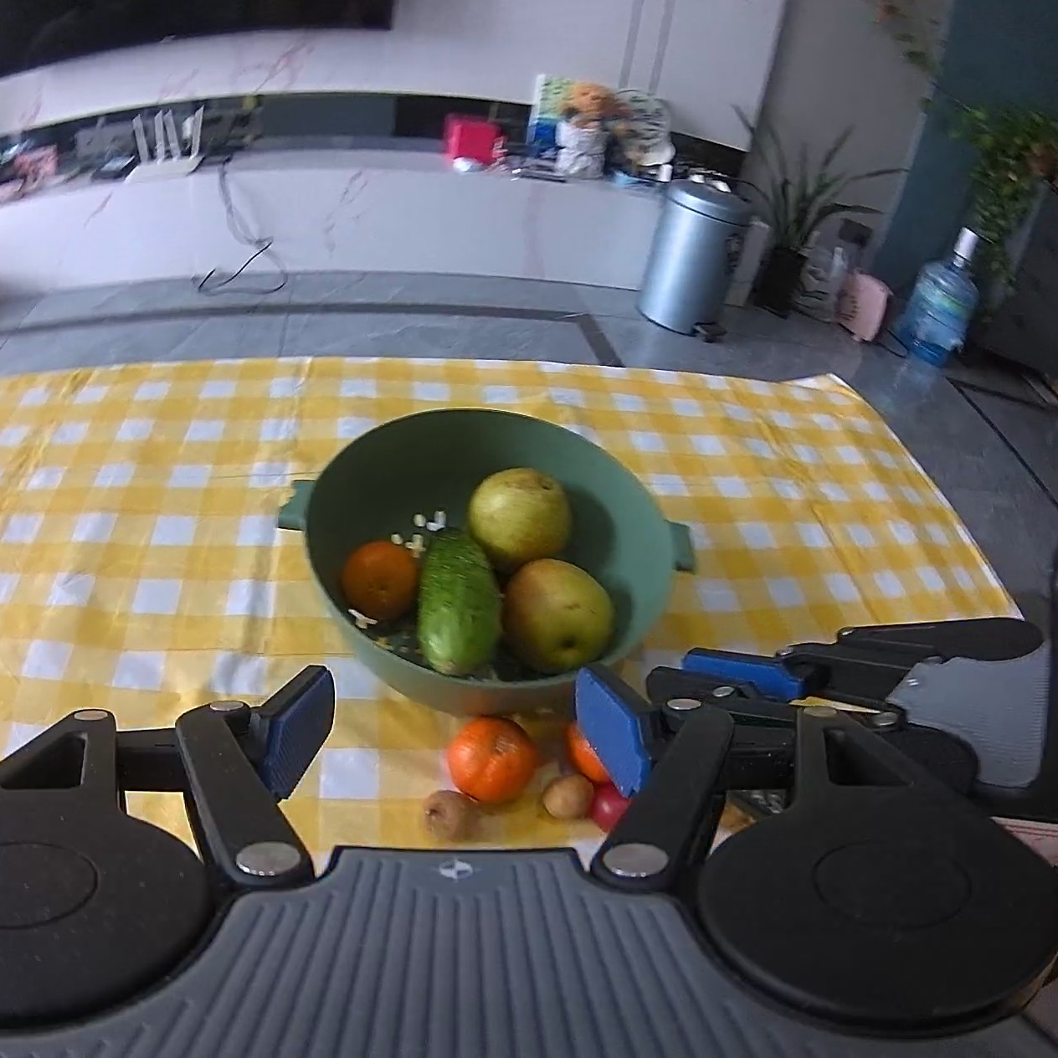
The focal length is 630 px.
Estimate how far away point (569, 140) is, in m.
1.487
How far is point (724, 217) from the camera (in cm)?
130.9
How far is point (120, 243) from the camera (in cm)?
138.8
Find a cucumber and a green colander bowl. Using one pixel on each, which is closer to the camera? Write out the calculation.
Cucumber: at (458, 602), depth ≈ 26.4 cm
Green colander bowl: at (368, 472), depth ≈ 36.2 cm
Comparison: 26.4 < 36.2
Answer: cucumber
